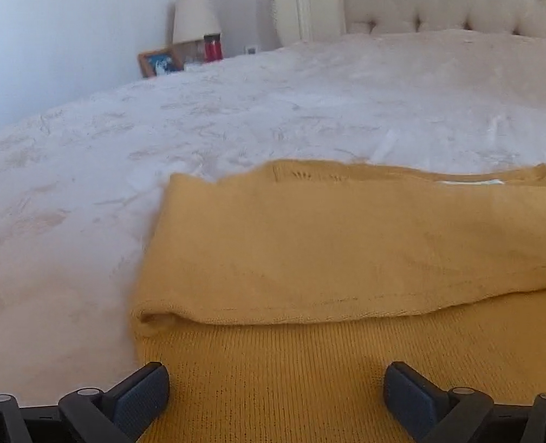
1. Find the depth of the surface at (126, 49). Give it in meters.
1.357 meters
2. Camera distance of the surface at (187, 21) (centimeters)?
135.8 centimeters
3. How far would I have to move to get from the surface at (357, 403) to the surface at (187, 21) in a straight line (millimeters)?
1525 millimeters
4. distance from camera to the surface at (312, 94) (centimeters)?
55.9 centimeters
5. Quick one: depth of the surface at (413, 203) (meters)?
0.217 meters
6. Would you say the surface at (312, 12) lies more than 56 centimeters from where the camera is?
yep
